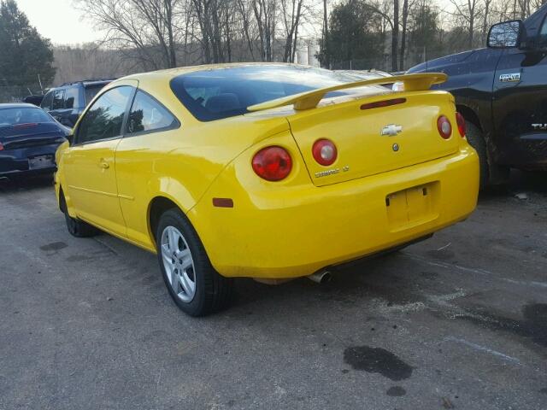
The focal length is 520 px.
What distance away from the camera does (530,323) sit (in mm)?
2834

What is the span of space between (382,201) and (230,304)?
1.20 metres

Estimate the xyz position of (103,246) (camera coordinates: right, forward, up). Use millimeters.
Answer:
(-1660, 5094, -405)

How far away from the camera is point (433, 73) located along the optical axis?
10.3ft

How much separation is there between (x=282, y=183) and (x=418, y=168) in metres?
0.86

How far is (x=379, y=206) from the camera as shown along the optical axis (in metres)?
2.76

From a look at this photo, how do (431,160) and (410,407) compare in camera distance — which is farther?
(431,160)

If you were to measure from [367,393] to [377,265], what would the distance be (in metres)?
1.66

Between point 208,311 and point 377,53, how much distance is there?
1503 inches

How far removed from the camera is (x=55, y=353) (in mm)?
2992

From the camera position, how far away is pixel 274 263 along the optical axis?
267 centimetres

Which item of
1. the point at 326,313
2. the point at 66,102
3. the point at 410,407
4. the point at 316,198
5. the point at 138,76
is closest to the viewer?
the point at 410,407

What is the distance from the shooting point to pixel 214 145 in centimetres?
282

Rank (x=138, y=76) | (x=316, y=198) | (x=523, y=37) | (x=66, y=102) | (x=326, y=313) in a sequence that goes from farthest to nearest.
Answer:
(x=66, y=102), (x=523, y=37), (x=138, y=76), (x=326, y=313), (x=316, y=198)

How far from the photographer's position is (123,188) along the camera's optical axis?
12.1 ft

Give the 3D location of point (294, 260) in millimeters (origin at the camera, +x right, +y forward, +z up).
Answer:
(106, 2645, -284)

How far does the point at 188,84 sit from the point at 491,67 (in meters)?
3.18

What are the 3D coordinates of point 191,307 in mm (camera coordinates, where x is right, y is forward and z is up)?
(-516, 3260, -645)

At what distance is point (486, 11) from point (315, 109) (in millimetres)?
34340

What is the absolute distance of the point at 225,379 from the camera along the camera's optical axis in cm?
257

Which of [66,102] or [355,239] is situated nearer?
[355,239]

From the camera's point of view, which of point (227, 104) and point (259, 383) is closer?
point (259, 383)

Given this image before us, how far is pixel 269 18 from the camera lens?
3812cm
